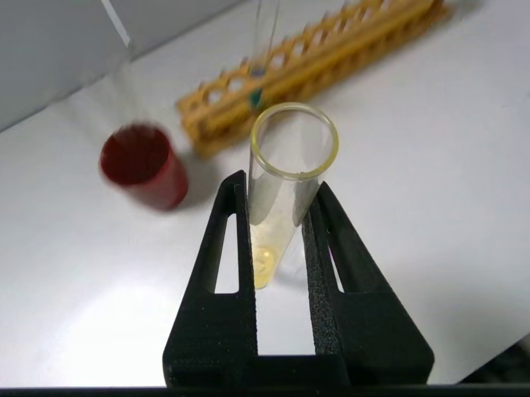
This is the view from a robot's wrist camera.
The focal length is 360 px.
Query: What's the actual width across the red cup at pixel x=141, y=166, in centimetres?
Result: 10.6 cm wide.
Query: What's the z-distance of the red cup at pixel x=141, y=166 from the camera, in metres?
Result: About 0.424 m.
